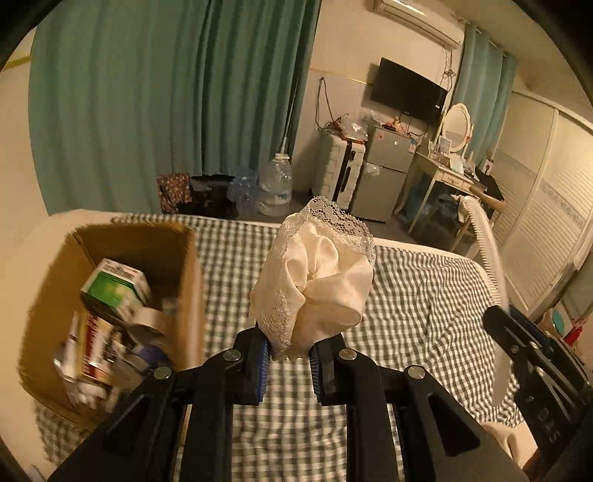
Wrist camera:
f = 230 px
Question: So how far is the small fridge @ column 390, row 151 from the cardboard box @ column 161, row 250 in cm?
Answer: 171

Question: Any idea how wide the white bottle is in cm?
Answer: 23

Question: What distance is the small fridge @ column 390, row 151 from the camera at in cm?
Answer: 148

